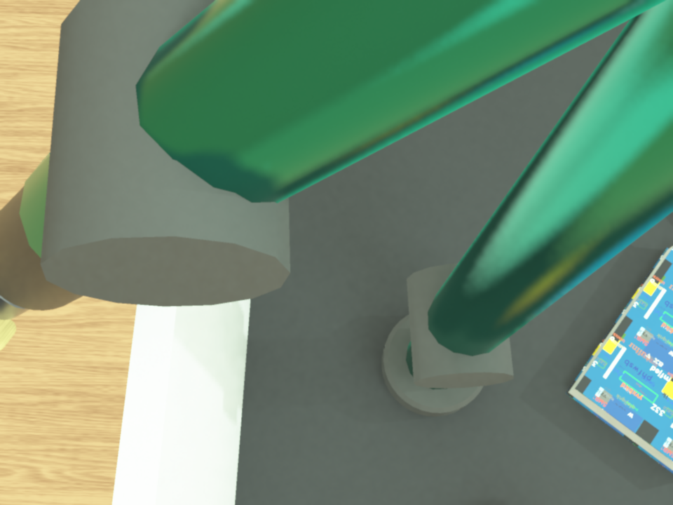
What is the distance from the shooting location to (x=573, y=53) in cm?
81.2

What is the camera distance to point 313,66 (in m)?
0.167

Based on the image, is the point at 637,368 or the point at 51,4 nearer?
the point at 637,368

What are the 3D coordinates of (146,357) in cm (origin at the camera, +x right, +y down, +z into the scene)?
(-9.5, 5.2, 38.4)

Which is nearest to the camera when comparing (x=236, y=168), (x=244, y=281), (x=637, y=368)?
(x=236, y=168)

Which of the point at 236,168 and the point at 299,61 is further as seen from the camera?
the point at 236,168

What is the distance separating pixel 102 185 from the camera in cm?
19.9

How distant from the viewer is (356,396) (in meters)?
0.698

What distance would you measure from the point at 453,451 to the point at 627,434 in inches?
6.10

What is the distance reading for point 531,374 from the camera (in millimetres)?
706

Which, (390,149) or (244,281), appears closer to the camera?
(244,281)

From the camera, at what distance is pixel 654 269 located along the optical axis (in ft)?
2.407

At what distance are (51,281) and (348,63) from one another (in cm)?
11.7

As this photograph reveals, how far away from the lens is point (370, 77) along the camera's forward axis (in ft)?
0.541

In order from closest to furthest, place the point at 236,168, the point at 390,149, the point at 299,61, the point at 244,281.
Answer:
the point at 299,61, the point at 236,168, the point at 244,281, the point at 390,149

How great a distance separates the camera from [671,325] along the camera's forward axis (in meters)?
0.691

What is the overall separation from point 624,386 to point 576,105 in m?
0.472

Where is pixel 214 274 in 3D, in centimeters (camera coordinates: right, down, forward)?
(-3.6, 0.6, 22.6)

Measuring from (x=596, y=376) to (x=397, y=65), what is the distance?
0.578m

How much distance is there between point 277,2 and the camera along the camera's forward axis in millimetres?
170

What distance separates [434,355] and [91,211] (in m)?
0.362

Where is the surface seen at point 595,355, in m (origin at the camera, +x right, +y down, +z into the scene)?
(0.235, 0.094, 0.702)

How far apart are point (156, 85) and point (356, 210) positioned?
1.833 feet
